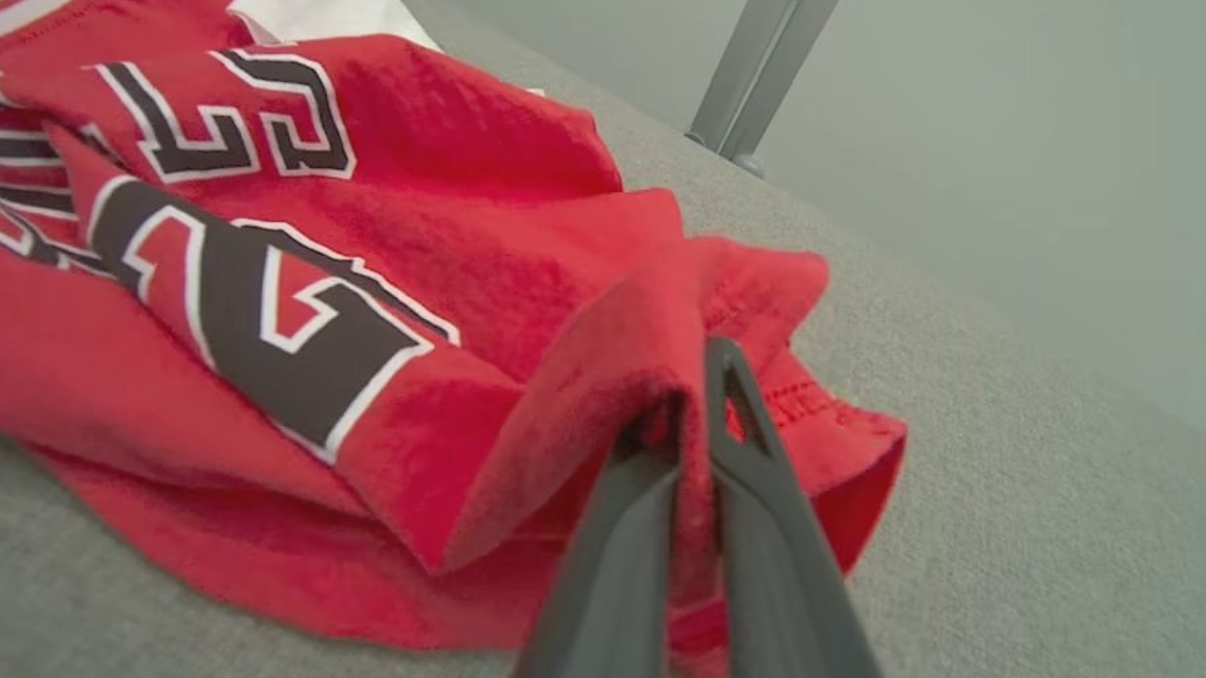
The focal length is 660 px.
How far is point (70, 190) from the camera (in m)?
0.17
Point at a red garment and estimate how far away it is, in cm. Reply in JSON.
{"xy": [286, 272], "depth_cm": 14.6}
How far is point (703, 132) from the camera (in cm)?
63.6
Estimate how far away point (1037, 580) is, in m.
0.23
